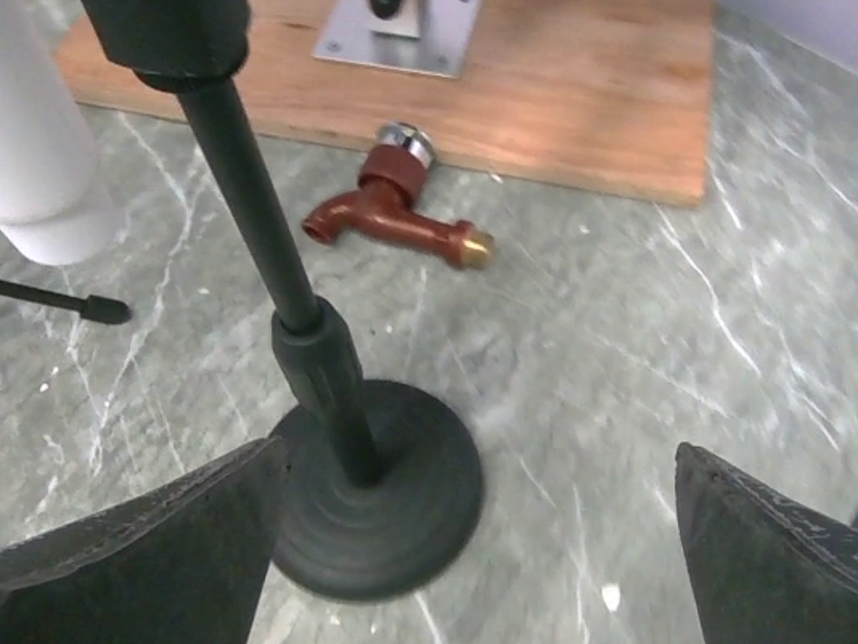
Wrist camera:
**How far left or right of the fingertips is the metal bracket at (359, 45)?**
left: 0.098 meters

**Which way should I jog the tool to line it up with the brown wooden board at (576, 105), left or right?**
right

**From this vantage point, how far off is the brown wooden board?**
0.458 meters

